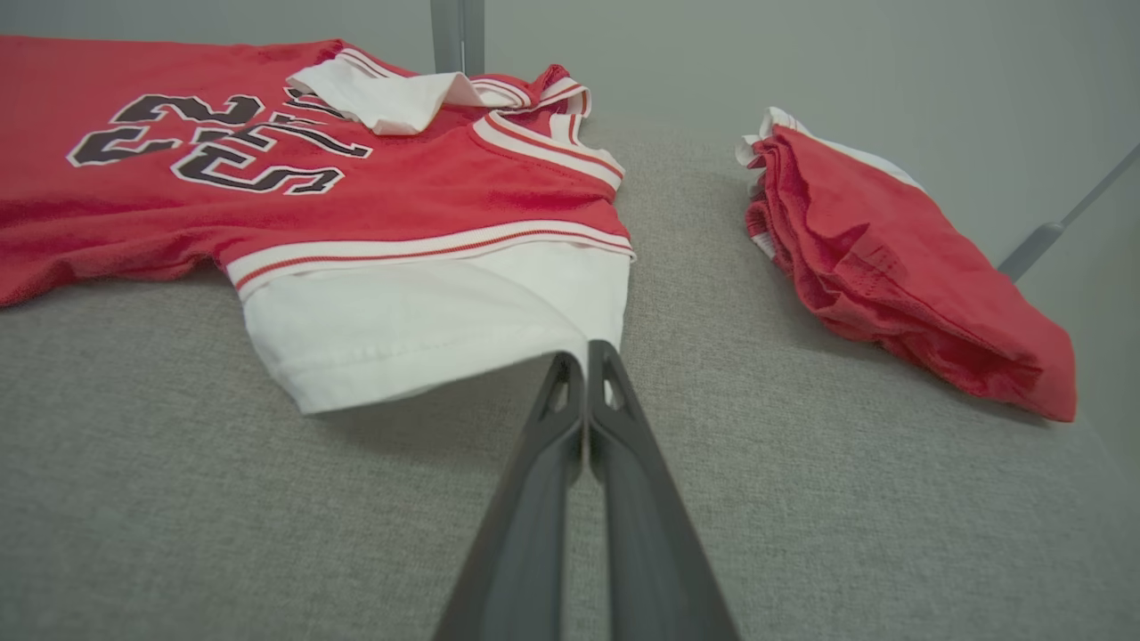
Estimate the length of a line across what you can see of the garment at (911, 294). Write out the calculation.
Actual size ≈ 19.7 cm
Edges: (753, 136), (1024, 408)
Size in the image = √((1024 - 753)² + (408 - 136)²) = 384 px
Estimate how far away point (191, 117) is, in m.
0.253
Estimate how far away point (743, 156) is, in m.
0.278
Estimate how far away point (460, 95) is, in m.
0.287
